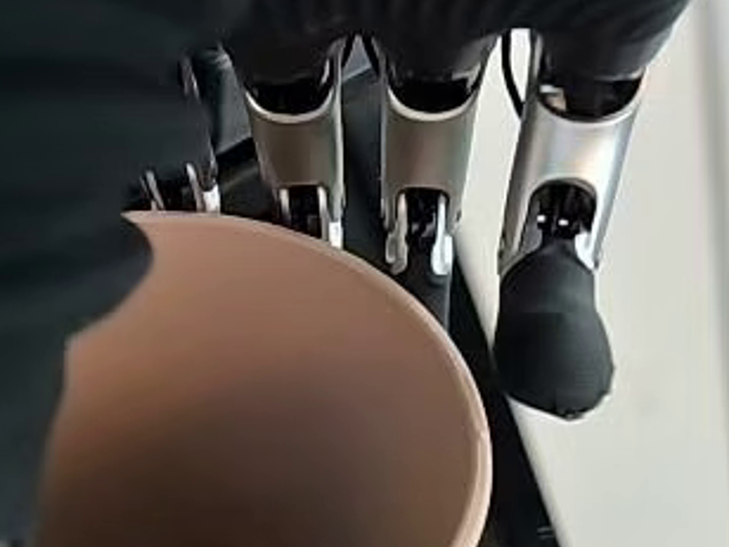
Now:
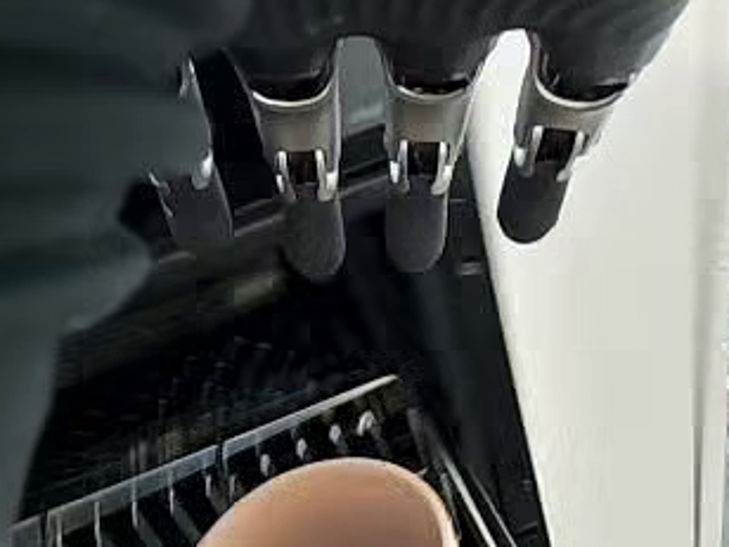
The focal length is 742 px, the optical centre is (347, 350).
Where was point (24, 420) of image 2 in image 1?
on the gripper
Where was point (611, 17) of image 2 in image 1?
on the gripper
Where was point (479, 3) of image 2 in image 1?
on the gripper
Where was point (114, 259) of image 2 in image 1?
on the gripper
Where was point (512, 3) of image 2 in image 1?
on the gripper
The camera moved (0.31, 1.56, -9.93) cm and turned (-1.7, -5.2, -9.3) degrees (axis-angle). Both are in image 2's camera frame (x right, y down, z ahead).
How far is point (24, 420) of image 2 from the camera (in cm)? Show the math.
In image 1: it moves with the camera, so can't triangulate
Depth: about 6.0 cm
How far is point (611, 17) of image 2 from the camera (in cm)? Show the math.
In image 1: it moves with the camera, so can't triangulate
Depth: about 8.2 cm
